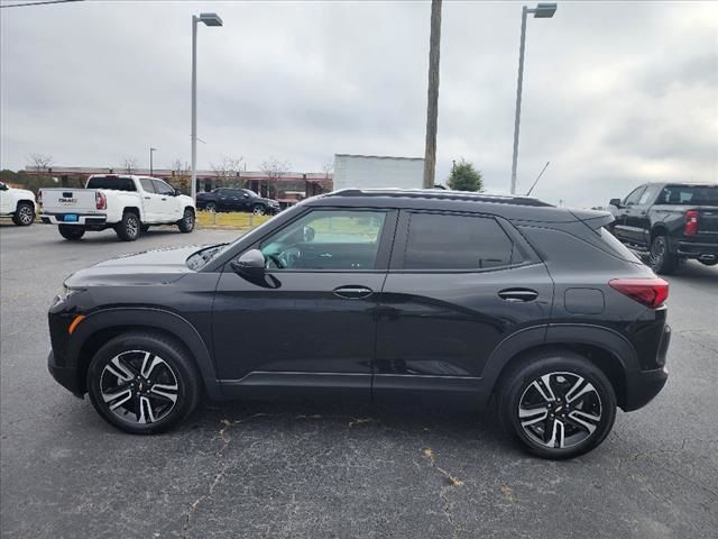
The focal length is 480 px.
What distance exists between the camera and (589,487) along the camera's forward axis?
2.76 meters

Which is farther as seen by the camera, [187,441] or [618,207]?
[618,207]

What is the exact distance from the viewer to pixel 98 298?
309cm

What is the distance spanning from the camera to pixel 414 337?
2.98m

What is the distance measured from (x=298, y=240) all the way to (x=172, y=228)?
701 inches

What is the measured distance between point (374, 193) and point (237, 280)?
1.08 m

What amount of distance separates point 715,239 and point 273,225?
957cm

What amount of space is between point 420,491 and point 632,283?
1780 mm

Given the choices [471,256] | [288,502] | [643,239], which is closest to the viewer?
[288,502]

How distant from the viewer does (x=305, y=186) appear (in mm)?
54875

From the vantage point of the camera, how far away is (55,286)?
7680 mm

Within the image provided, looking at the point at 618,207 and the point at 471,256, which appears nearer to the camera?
the point at 471,256

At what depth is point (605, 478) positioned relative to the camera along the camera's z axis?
2850mm

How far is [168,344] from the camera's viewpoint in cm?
312

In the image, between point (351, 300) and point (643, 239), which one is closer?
point (351, 300)

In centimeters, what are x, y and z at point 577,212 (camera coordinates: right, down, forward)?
(146, -38, 320)

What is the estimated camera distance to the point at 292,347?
10.0ft

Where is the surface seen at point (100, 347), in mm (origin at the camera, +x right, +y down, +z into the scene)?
(-1747, 527, 3229)

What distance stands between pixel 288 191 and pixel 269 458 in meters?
57.5

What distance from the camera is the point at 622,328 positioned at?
9.57 ft

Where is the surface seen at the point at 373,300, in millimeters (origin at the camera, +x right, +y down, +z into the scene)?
(87, 192, 2967)

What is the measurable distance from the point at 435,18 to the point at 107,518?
44.2 ft

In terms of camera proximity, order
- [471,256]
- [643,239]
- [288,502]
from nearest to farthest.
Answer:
[288,502], [471,256], [643,239]
